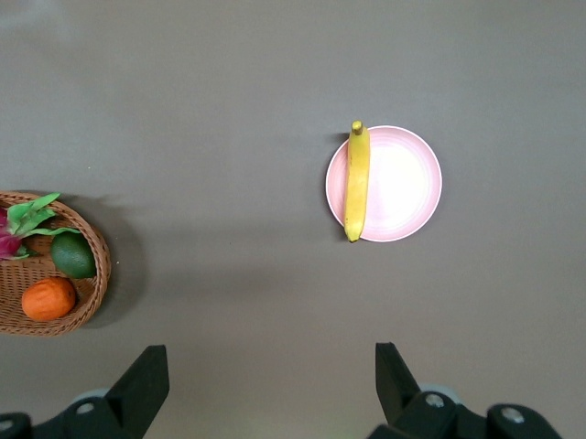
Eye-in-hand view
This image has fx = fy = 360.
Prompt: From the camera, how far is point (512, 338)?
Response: 0.654 m

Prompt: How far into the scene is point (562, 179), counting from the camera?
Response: 0.615 m

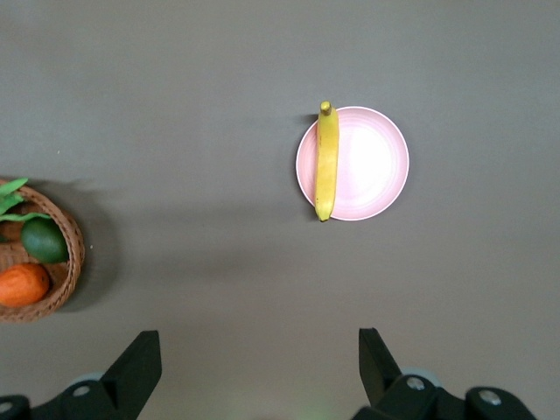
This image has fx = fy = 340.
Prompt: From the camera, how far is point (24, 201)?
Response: 0.584 m

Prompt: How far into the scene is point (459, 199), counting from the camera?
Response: 0.621 m

